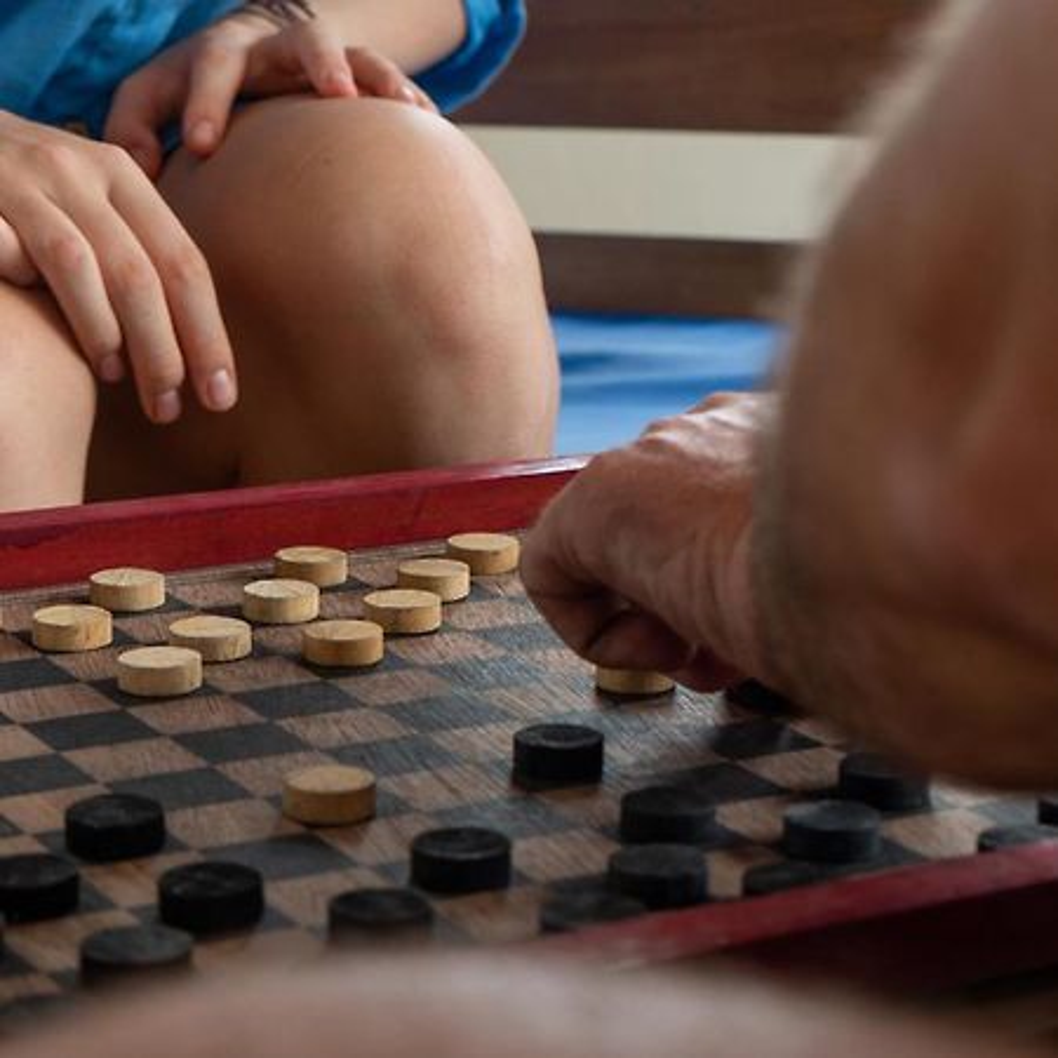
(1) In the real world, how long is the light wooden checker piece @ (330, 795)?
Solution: 2.7 centimetres.
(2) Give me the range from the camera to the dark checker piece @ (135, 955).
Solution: 92.7 centimetres.
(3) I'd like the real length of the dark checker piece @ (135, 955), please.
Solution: 3.1 centimetres.
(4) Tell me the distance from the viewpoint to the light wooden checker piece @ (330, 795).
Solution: 102.7 centimetres.
